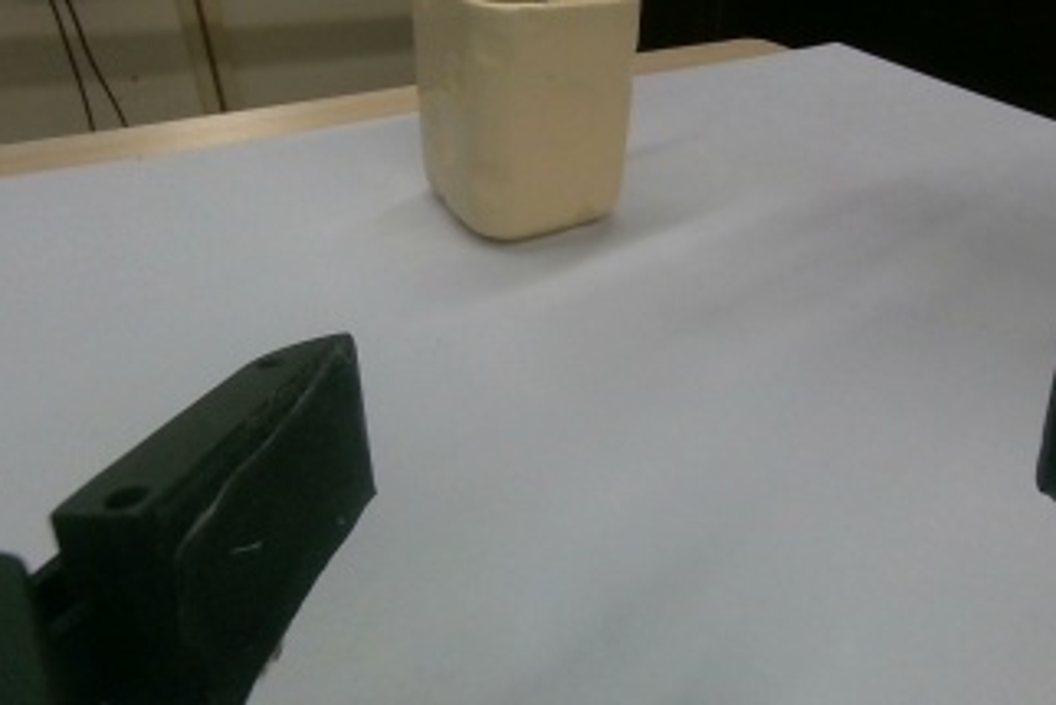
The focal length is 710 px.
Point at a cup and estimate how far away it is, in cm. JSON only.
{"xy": [523, 60], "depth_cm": 28.1}
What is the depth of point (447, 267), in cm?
31.5
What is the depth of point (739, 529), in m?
0.218
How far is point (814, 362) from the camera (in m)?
0.288
